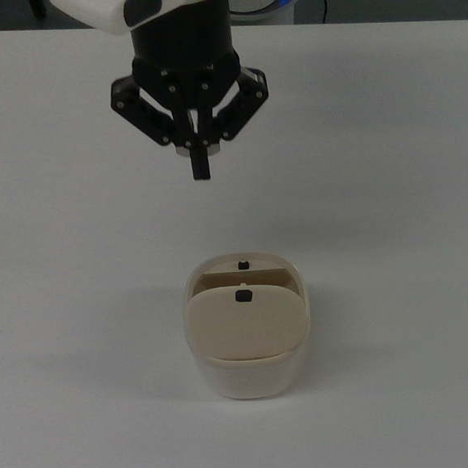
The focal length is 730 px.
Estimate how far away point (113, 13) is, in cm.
44.8
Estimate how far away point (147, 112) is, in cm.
59.4
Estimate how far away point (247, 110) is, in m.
0.592
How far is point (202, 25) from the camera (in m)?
0.509
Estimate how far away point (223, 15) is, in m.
0.522
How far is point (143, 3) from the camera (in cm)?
46.2
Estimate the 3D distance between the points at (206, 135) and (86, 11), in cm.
17.1
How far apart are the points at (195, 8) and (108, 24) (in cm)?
7.9
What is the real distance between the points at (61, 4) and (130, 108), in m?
0.122
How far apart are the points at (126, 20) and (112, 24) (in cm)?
1.1
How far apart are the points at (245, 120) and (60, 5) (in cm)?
17.7
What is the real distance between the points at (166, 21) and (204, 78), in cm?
7.1
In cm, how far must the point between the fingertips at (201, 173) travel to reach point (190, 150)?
3.7
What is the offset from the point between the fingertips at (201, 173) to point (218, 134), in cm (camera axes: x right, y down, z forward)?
2.0, -2.6, -4.0
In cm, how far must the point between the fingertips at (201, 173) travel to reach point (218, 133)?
5.2
